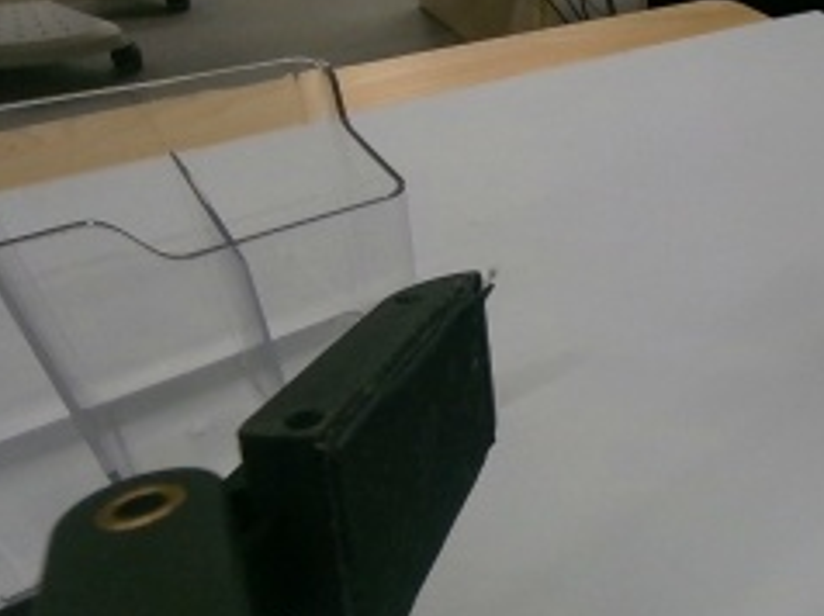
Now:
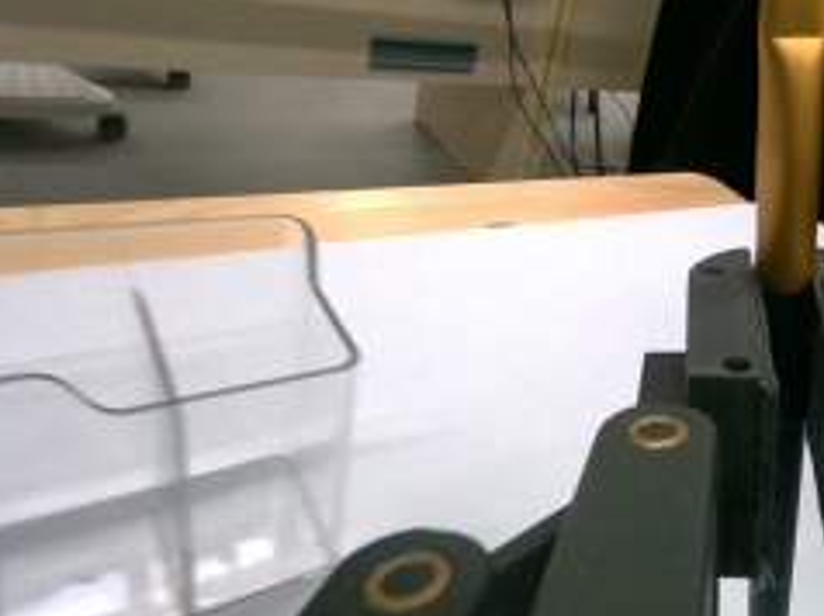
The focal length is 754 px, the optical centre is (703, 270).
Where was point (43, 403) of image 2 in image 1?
[107, 257]
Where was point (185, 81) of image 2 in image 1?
[185, 2]
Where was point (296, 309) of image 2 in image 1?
[332, 151]
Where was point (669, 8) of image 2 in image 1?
out of view
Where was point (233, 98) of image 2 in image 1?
[235, 13]
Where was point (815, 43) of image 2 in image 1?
moved
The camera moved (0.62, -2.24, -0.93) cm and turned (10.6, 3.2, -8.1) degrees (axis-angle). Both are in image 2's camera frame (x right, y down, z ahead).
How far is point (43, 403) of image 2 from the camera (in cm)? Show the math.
Match in image 1: (107, 257)
Lens distortion: too large to triangulate
Depth by eye: about 15.9 cm
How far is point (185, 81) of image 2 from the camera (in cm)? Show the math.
Match in image 1: (185, 2)
Lens distortion: small
With the camera's turn undone = (185, 2) rotated by (-10.6, -3.2, 8.1) degrees = (185, 73)
Parallax in y = 73 - 81 = -8 px, too small to triangulate
Depth by eye: about 185.9 cm
